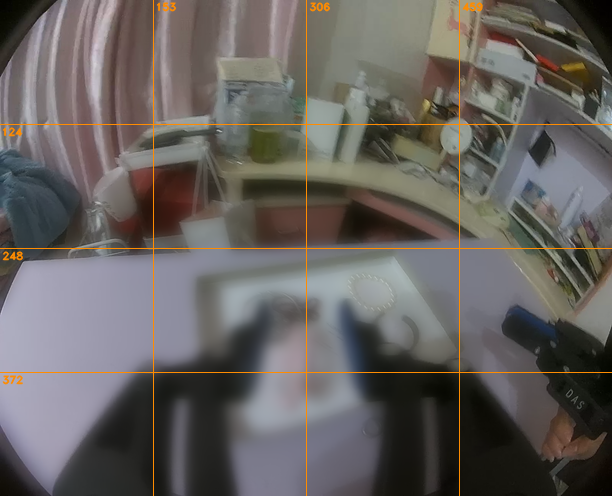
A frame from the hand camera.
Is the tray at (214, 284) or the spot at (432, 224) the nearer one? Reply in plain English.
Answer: In the comparison between the tray at (214, 284) and the spot at (432, 224), the closer to the camera is the tray at (214, 284).
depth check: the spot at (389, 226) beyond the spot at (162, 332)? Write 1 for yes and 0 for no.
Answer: 1
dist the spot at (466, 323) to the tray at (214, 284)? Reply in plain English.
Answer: Between the spot at (466, 323) and the tray at (214, 284), the distance is 379 millimetres.
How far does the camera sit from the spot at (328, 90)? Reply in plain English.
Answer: In camera coordinates, the spot at (328, 90) has a depth of 828 millimetres.
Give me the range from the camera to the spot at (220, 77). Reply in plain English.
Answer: The camera's distance to the spot at (220, 77) comes out to 505 millimetres.
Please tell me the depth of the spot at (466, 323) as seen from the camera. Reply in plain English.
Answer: From the lens, the spot at (466, 323) is about 298 millimetres away.
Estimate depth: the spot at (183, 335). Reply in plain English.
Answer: Seen from the camera, the spot at (183, 335) lies at a depth of 228 millimetres.
